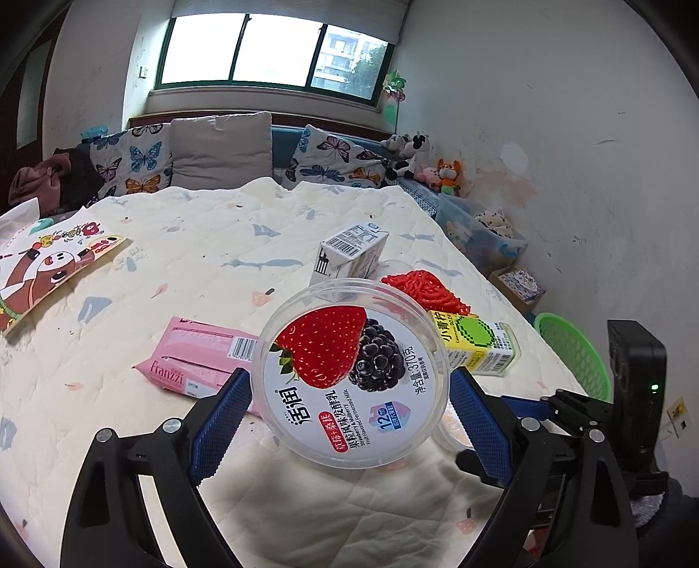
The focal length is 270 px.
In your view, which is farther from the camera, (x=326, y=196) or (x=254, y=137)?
(x=254, y=137)

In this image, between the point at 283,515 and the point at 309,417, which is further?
the point at 283,515

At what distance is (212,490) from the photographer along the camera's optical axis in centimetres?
12.9

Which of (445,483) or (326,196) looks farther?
(326,196)

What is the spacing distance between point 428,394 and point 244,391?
0.077 meters

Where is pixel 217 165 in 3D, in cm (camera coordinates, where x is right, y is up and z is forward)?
(-70.8, 71.5, 120.7)

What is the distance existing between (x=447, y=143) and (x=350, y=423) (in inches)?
71.56

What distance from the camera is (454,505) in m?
0.153

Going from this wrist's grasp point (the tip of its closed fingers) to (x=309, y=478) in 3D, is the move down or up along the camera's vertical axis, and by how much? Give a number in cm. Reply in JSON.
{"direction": "down", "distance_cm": 9.3}

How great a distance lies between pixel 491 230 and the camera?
1.038 m

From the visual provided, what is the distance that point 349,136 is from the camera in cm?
164.5

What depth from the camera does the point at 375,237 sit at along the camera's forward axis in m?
0.319

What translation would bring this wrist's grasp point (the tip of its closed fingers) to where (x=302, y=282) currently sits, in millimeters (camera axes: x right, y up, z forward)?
(-56, 53, 192)

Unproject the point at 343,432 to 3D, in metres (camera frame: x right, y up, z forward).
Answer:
(-0.002, -0.057, 0.104)

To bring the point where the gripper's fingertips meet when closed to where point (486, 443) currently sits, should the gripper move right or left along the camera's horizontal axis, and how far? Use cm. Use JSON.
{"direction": "right", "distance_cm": 4.6}

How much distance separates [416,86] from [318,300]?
7.494 ft

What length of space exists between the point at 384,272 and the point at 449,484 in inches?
11.23

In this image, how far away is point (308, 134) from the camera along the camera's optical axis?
54.32 inches

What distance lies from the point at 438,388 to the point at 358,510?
122mm

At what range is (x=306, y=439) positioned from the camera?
105 millimetres

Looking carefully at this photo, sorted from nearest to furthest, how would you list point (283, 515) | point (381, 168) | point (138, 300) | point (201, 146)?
point (283, 515) → point (138, 300) → point (201, 146) → point (381, 168)

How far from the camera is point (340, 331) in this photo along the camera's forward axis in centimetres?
10.3

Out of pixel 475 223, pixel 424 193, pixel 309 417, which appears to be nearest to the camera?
pixel 309 417

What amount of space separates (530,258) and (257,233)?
1.216 metres

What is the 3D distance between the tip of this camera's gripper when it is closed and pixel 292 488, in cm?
10.5

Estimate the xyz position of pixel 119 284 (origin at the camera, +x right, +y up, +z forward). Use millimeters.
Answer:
(-277, 16, 238)

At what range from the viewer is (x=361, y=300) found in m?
0.104
